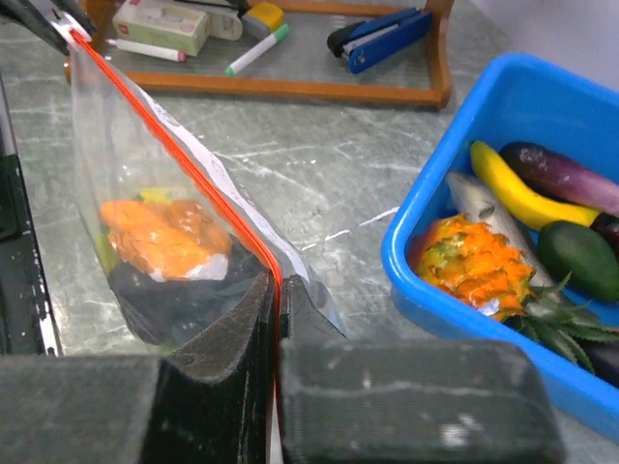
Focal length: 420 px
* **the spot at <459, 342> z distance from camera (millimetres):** 35
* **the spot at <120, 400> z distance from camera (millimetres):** 31
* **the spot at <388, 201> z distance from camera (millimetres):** 497
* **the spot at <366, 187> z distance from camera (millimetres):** 505
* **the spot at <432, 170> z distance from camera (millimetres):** 366
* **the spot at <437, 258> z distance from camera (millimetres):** 360
